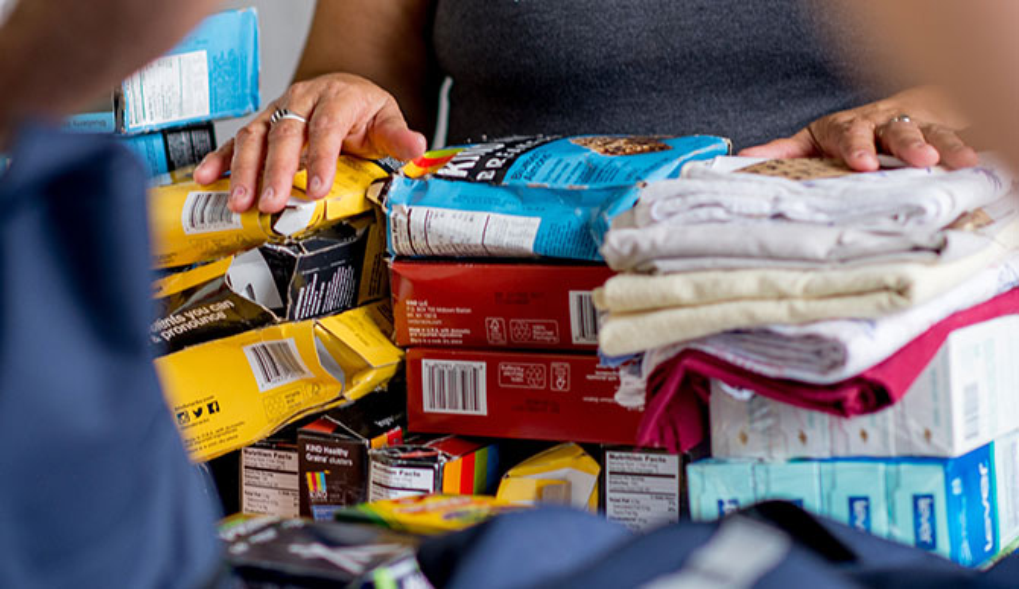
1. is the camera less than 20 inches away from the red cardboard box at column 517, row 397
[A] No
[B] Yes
A
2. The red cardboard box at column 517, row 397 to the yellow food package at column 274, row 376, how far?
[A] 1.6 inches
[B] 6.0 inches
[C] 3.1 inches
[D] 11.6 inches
B
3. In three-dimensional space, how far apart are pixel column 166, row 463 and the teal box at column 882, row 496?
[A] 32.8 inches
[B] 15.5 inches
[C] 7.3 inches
B
